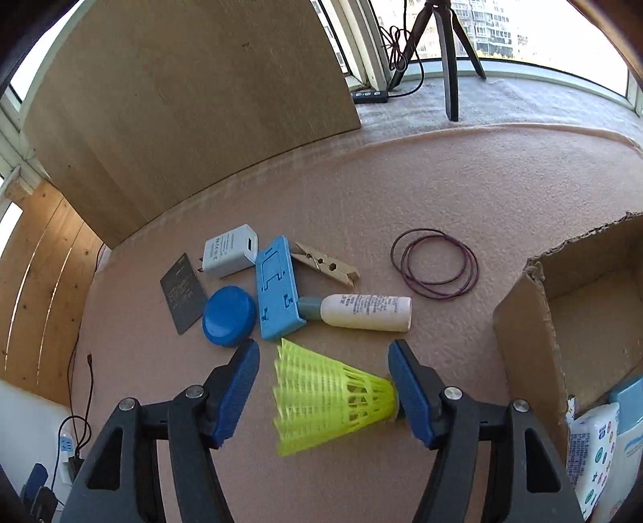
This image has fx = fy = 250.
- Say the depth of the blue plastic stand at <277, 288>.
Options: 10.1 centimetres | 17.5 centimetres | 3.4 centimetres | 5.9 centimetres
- 17.5 centimetres
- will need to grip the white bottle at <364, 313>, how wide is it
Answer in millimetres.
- 21 millimetres
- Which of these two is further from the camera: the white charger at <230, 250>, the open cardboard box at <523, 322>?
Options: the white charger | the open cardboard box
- the white charger
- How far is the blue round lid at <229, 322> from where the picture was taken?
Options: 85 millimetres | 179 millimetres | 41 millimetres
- 179 millimetres
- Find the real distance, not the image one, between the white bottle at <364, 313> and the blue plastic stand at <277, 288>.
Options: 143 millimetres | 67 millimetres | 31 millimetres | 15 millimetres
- 67 millimetres
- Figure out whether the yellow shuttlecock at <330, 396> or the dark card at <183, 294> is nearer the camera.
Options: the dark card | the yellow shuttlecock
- the yellow shuttlecock
